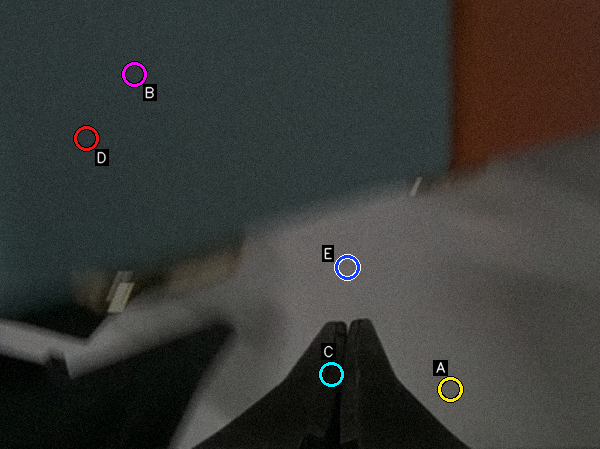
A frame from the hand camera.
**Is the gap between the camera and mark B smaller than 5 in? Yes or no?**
Yes

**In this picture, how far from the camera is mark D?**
2.6 in

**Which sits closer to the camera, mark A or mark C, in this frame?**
Mark C

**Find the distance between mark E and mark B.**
7.4 in

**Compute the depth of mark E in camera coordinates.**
9.9 in

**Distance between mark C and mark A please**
5.1 in

